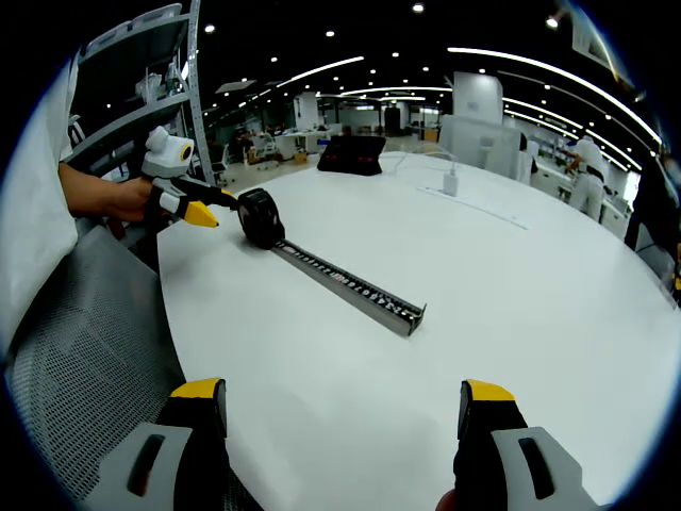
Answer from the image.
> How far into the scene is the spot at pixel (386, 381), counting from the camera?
15.8 centimeters
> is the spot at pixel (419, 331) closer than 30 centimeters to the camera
Yep
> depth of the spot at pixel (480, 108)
264.0 centimeters
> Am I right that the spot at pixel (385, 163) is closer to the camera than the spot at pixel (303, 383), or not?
Nope
